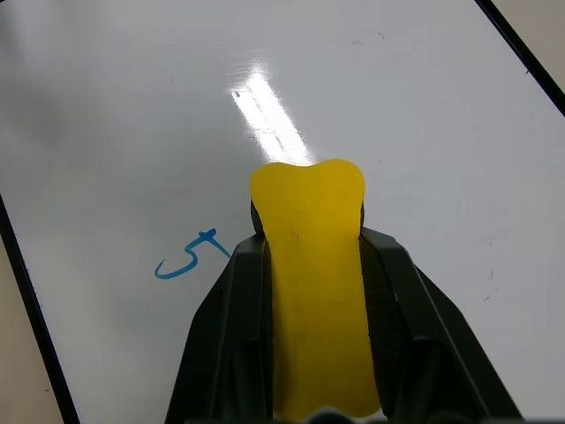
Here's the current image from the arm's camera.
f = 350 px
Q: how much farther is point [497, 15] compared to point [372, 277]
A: Close to 6.2 cm.
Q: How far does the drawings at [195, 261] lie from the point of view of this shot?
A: It's 12.9 cm away.
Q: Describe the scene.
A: A black gripper holds a yellow block that looks like an eraser in front of a white board with dark edges. A blue marker stroke, partly hidden, is on the board to the left of the gripper. A few faint dark specks are scattered over the board, and beige surfaces show beyond its edges.
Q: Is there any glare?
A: Yes, a bright streak of light reflects off the glossy white surface near the top centre.
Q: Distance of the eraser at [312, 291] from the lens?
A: 8.5 cm from the camera.
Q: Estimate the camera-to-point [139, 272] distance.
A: Somewhere near 12.9 cm.
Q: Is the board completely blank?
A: No, it has a blue marker stroke and a few small dark specks on it.
